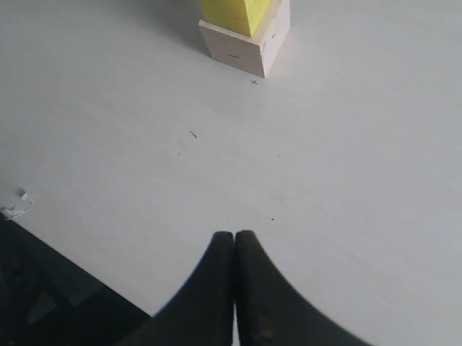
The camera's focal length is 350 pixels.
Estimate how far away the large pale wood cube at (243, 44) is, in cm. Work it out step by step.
Real span ≈ 10.2 cm
Edge pixels: (211, 54), (287, 33)
Apparent span = √((287 − 211)² + (54 − 33)²) = 79 px
Depth = focal length × real span / apparent span = 350 × 10.2 / 79 = 45.2 cm
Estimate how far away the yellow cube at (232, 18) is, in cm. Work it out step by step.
Real span ≈ 6.5 cm
Edge pixels: (203, 18), (261, 18)
Apparent span = 261 − 203 = 58 px
Depth = focal length × real span / apparent span = 350 × 6.5 / 58 = 39.2 cm
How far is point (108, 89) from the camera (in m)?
0.52
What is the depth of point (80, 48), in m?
0.54
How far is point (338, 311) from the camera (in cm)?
38.9
